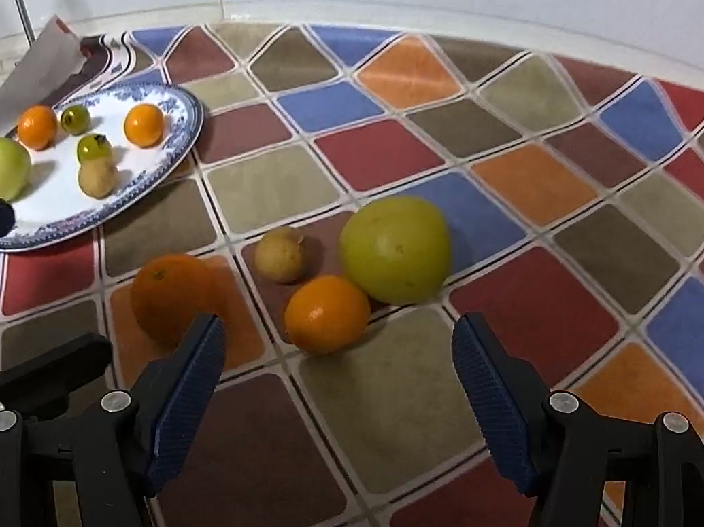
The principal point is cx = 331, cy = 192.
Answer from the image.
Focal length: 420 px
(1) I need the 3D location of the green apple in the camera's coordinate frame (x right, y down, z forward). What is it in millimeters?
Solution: [-244, -29, 230]
